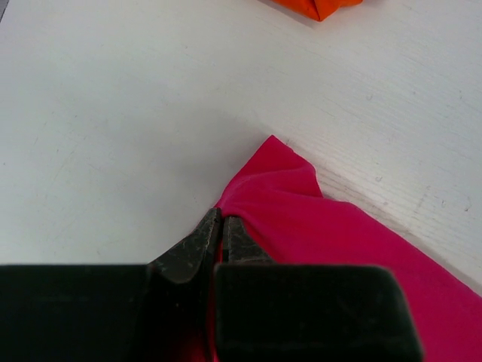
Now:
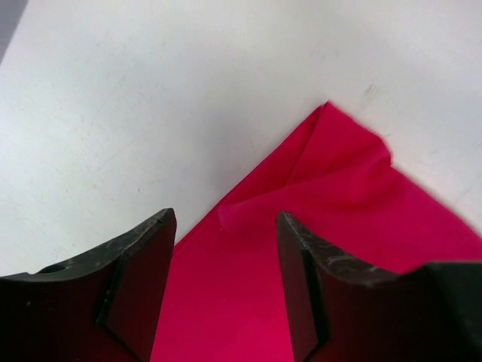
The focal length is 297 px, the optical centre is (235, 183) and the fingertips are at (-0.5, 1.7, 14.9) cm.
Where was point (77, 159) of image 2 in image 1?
[35, 230]
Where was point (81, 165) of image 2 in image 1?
[39, 236]
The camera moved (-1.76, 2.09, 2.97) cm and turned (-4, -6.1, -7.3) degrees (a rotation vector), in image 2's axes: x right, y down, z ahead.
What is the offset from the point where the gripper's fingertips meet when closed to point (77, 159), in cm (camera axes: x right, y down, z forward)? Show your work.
In image 1: (35, 230)
Lens distortion: small
Corrected for the turn = (35, 230) rotated by (4, 6.1, 7.3) degrees = (76, 185)
Disparity in y = 185 - 159 = 26 px
Pixels from centre = 185 - 183 = 2 px
Depth = (focal length * move down - pixels from centre * move ahead) / disparity = (297 * 2.09 - 2 * 2.97) / 26 = (620.73 - 5.94) / 26 = 614.79 / 26 = 23.6 cm
Right of the camera = (x - centre x) * depth / focal length = (77 - 235) * 23.6 / 297 = -12.6 cm
Down from the camera = (y - centre y) * depth / focal length = (159 - 183) * 23.6 / 297 = -1.9 cm
From the fingertips = (right, down, depth) - fingertips = (-12.6, -1.9, 23.6) - (-0.5, 1.7, 14.9) = (-12.1, -3.6, 8.7) cm
Between the fingers? no
